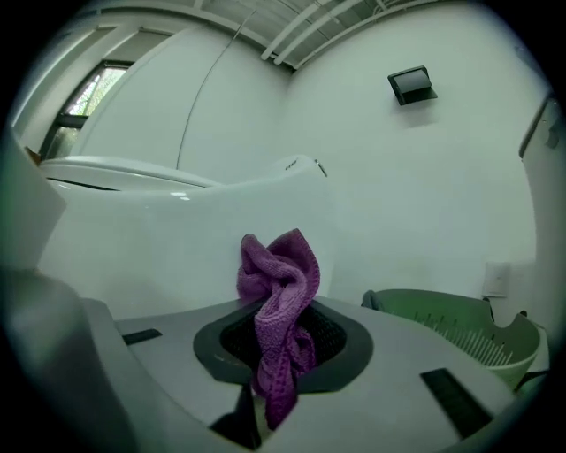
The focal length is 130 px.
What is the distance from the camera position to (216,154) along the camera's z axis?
0.838m

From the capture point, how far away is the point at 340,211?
0.532m

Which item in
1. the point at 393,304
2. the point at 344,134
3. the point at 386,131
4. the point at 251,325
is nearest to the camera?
the point at 251,325

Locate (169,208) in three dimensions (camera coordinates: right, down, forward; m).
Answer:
(-0.102, -0.016, 0.096)

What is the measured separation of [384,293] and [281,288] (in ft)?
1.004

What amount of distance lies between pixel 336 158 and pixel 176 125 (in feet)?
3.521

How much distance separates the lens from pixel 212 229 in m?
0.112

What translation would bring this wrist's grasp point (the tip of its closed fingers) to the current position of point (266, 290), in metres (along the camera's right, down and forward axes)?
(-0.007, -0.004, -0.009)

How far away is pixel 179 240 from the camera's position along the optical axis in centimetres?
9.9

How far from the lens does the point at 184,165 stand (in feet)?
2.338

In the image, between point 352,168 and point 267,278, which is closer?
point 267,278

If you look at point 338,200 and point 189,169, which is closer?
point 338,200

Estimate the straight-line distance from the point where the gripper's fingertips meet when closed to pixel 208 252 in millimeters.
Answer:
68

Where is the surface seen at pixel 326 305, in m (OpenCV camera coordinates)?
(0.028, 0.052, 0.079)

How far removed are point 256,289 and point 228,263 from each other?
37 mm

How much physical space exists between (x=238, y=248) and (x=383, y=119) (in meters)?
0.723

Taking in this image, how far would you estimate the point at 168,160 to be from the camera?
25.43 inches

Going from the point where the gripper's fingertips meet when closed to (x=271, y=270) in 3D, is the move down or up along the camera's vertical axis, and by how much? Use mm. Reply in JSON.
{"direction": "up", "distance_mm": 22}

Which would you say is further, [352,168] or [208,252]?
[352,168]

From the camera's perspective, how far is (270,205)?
143 millimetres

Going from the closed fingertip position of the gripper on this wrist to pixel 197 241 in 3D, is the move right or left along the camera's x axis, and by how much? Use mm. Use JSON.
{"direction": "left", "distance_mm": 70}

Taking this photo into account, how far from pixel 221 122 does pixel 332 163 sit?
0.919 meters

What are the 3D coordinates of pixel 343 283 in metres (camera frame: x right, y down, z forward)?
(0.221, 0.214, 0.460)

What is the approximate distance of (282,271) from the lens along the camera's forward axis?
9.0 cm

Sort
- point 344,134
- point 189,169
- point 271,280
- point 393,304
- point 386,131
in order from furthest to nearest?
point 189,169 → point 344,134 → point 386,131 → point 393,304 → point 271,280

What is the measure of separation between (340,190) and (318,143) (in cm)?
35.7

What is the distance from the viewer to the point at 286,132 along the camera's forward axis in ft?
3.240
